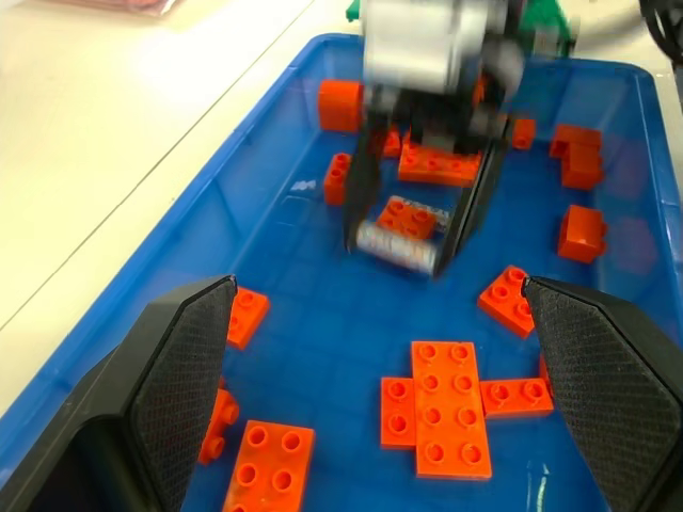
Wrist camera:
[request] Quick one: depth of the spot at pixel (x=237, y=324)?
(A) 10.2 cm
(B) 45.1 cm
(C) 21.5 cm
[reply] C
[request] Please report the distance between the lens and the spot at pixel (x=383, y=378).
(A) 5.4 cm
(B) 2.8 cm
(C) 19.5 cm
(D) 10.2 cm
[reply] C
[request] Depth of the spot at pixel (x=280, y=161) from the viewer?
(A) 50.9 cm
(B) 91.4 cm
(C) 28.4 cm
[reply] C
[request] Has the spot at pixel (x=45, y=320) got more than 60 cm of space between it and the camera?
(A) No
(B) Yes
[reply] A
